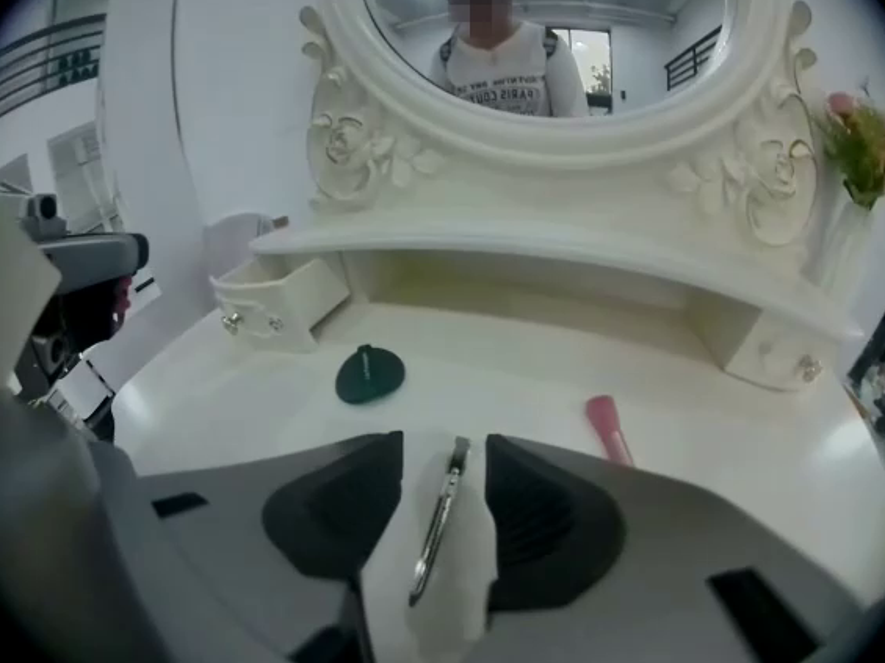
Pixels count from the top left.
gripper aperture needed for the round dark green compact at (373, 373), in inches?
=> Around 2.0 in, I'd say.
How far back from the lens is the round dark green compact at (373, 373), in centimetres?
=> Estimated at 16.8 cm.
